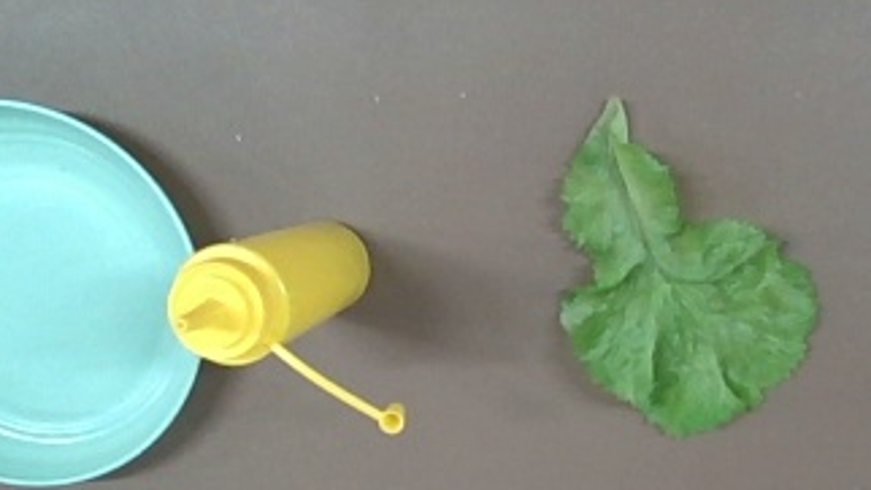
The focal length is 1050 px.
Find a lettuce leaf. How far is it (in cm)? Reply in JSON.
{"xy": [683, 291], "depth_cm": 53.0}
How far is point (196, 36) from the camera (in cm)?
51.9
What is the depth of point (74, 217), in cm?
53.5
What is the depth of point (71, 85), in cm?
52.7
